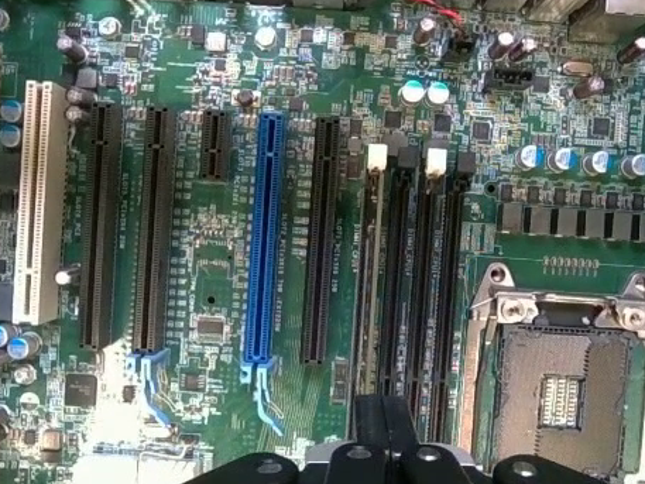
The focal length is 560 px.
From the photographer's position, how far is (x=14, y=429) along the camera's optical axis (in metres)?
0.21

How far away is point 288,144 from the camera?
0.21 meters

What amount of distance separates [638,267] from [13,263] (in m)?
0.24

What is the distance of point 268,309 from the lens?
0.672ft

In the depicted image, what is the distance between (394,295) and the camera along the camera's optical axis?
20.8cm

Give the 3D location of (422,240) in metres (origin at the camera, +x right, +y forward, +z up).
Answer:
(0.038, 0.207, 0.001)

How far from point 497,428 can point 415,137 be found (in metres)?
0.12

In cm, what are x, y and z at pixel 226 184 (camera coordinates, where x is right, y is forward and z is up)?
(-3.6, 21.1, 2.2)

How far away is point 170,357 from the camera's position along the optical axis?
0.21 meters

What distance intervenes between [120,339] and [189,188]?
63 mm

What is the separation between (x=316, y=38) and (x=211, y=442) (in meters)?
0.16

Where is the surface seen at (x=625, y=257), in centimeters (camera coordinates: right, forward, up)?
(11.6, 20.8, -0.6)

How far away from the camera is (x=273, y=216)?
0.668ft

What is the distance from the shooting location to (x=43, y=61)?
8.26 inches

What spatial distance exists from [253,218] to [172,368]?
0.07 meters

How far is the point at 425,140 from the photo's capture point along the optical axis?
209mm

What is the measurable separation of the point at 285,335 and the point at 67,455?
96 millimetres

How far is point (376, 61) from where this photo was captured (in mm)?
208
